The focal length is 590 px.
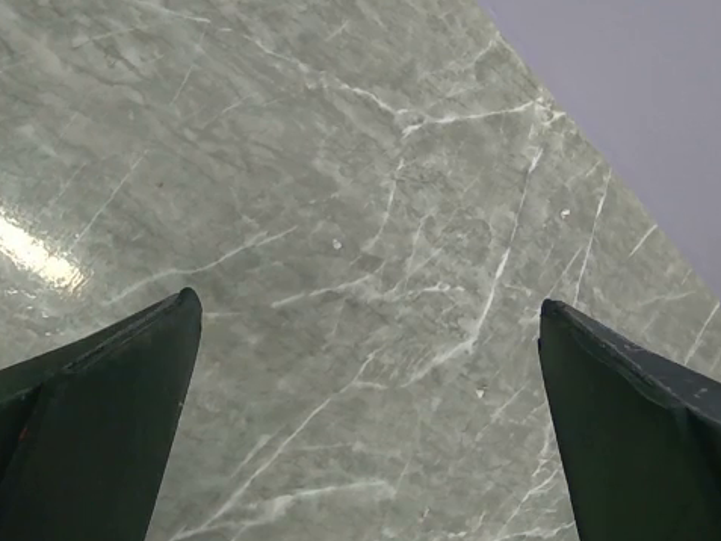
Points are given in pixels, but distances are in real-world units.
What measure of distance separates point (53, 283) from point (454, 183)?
305mm

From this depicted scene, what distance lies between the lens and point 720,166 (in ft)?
1.742

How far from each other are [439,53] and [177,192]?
257 millimetres

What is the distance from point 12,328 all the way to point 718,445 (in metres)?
0.346

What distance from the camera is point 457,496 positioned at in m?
0.471

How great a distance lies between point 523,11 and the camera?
0.509m

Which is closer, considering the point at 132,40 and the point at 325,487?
the point at 132,40

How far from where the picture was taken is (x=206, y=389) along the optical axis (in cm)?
37.7

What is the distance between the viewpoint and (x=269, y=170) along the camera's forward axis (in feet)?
1.342

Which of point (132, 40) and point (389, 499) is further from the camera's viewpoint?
point (389, 499)

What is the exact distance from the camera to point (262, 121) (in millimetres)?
408

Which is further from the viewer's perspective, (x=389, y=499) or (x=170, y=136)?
(x=389, y=499)

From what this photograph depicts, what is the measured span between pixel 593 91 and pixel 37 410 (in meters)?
0.559

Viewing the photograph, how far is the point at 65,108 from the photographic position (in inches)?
13.64

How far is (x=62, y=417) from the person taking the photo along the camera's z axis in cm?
9.3

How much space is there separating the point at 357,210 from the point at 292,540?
0.755ft

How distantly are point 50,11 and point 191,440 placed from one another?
0.268 m

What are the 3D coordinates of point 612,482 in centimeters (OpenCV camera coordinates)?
(4.3, 3.6, 9.9)

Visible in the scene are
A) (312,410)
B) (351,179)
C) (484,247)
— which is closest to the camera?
(312,410)

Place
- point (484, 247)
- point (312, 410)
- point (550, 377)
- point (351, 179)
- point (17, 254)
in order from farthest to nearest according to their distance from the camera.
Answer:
point (484, 247) > point (351, 179) > point (312, 410) > point (17, 254) > point (550, 377)

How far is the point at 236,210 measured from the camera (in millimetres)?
395

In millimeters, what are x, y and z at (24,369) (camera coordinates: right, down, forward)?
(-55, 16, 100)

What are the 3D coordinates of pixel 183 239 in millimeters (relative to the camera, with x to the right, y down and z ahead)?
(-110, -20, 376)
